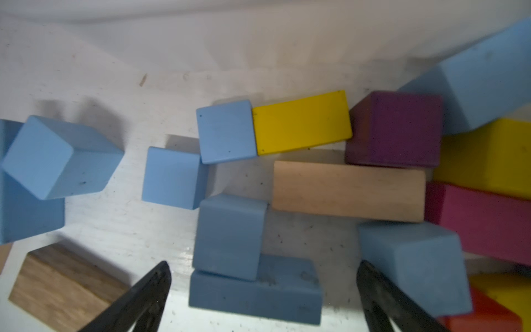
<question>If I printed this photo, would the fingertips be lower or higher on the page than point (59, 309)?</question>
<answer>higher</answer>
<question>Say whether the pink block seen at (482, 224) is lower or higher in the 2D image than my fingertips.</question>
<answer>higher</answer>
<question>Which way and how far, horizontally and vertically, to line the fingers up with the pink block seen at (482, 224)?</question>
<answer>right 0.102m / up 0.025m</answer>
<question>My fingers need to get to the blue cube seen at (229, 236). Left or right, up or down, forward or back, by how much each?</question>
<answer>left 0.016m / up 0.024m / back 0.001m</answer>
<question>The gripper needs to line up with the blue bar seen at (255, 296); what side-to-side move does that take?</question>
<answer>left 0.004m</answer>
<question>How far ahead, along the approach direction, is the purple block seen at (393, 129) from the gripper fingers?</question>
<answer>around 0.015m</answer>
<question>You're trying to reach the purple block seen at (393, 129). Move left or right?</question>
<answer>right</answer>
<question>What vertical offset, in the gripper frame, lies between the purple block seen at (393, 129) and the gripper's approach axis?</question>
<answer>up 0.065m</answer>
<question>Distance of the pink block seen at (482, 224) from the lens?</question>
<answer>around 0.087m</answer>
